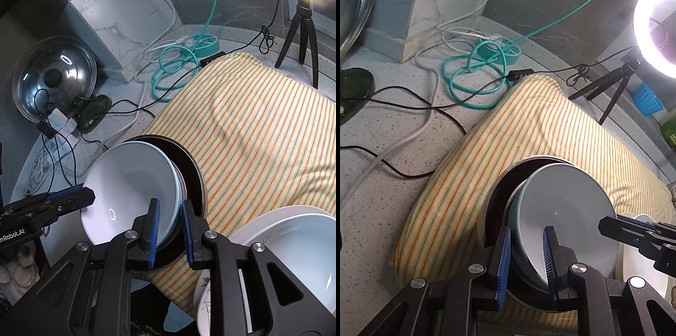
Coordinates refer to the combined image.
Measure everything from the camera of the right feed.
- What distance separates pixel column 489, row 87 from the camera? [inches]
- 14.1 in
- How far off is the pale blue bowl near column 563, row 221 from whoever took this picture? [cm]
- 16.5 cm
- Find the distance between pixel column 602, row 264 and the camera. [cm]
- 13.9 cm
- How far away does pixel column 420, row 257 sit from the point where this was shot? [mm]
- 159 mm
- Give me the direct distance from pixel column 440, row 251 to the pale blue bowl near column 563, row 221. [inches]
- 4.9 in
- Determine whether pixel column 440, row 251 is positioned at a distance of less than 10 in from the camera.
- yes
